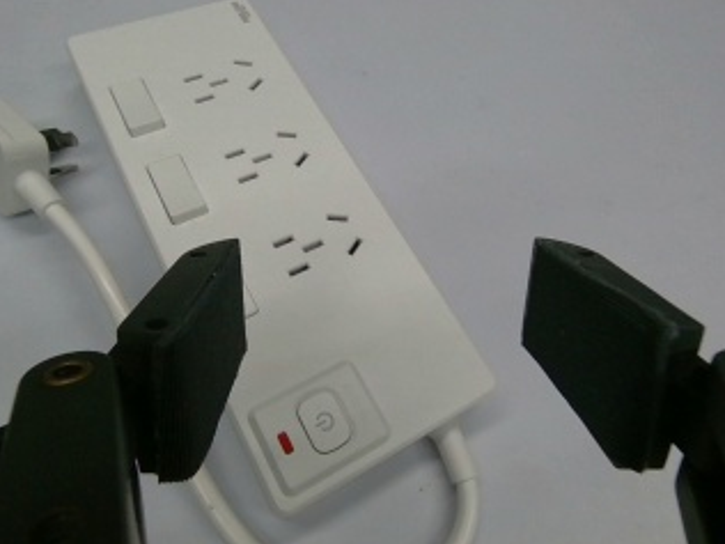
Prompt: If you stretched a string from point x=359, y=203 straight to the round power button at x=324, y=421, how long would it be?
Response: 8.4 centimeters

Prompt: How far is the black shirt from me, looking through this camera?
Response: I don't see any black shirt in this image.

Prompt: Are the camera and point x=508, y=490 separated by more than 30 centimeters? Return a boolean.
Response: false

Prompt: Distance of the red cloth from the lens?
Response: No red cloth in view, so I can't say.

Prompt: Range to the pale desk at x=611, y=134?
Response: 26.6 centimeters

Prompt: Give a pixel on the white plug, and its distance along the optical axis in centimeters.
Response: x=3, y=152, 17.2 centimeters

